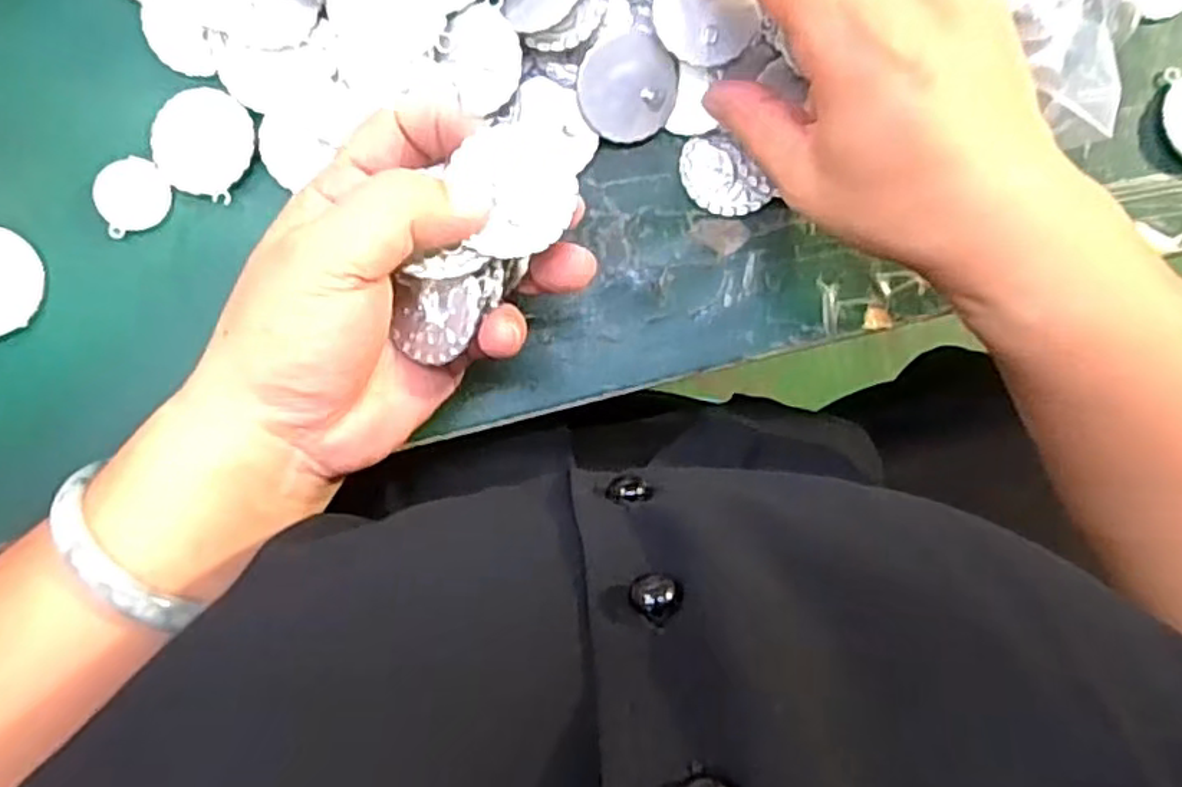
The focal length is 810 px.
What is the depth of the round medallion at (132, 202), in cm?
29.0
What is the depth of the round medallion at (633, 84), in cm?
29.3
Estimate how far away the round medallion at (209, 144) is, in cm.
29.0
